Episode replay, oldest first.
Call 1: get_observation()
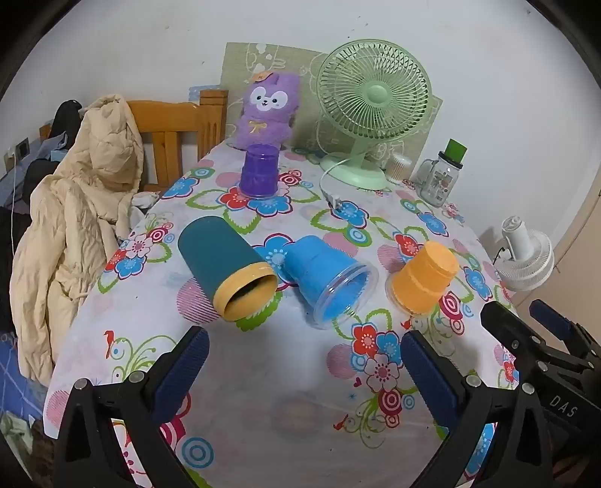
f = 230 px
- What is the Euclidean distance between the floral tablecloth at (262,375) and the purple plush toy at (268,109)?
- around 51.2cm
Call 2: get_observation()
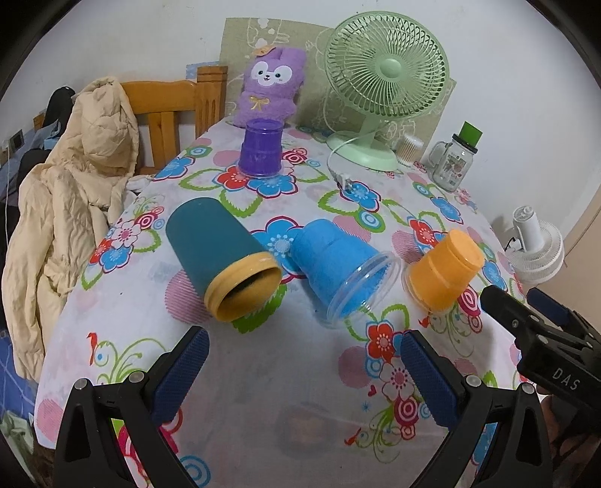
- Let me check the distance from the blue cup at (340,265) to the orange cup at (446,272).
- around 11.9cm
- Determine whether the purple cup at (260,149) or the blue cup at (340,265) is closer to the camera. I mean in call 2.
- the blue cup
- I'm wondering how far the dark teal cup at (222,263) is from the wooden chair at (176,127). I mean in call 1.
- around 55.6cm
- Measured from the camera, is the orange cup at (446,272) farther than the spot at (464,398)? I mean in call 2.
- yes
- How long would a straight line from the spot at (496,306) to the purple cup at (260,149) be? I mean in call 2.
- around 31.5cm
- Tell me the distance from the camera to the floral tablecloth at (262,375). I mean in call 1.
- around 18.3cm
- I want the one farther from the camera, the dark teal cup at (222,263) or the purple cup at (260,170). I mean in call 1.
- the purple cup
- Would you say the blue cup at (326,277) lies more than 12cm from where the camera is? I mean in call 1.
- yes
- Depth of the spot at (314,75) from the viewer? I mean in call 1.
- around 43.7cm
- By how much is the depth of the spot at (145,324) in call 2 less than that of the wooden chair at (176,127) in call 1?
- 33.3cm
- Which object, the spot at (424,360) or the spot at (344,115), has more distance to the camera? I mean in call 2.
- the spot at (344,115)
